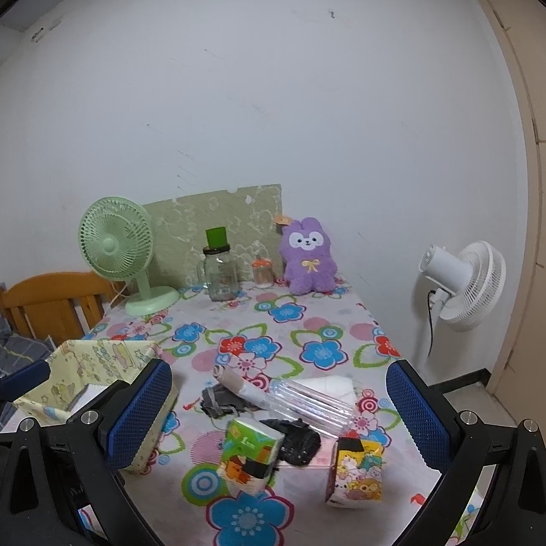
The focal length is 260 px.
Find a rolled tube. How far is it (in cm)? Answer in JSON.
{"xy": [238, 384], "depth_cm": 28.6}
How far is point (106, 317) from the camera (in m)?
0.639
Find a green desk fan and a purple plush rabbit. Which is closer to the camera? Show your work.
Green desk fan: pixel (121, 256), depth ~ 53.6 cm
Purple plush rabbit: pixel (308, 256), depth ~ 65.8 cm
Depths: 53.6 < 65.8
Closer: green desk fan
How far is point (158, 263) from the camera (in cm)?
78.0
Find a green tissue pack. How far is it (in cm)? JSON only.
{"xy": [251, 455], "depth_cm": 20.7}
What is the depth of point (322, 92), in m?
0.600
